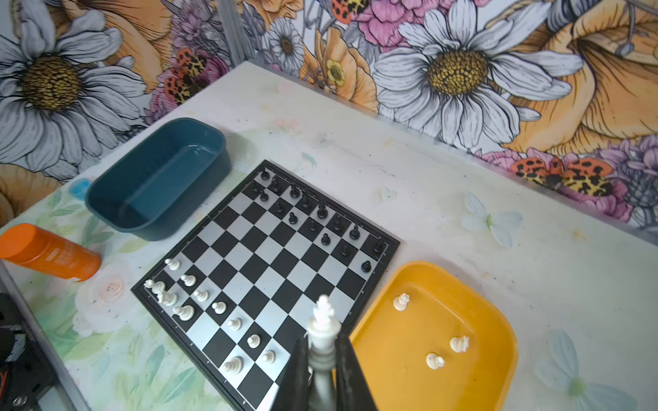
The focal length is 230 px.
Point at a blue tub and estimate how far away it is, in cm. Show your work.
Position in the image: (157, 170)
Edge pixels: (134, 147), (192, 213)
Size in the image = sqrt((192 - 134)**2 + (213 - 147)**2) = 88 px
True size ~ 17.8 cm
Distance = focal length * true size / size in the image = 230 * 17.8 / 88 = 46.5 cm
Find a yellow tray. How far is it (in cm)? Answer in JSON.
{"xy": [491, 355], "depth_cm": 30.2}
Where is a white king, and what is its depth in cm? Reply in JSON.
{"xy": [322, 320], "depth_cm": 8.4}
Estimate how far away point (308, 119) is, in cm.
58.2
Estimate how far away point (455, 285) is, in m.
0.318
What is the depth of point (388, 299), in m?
0.361
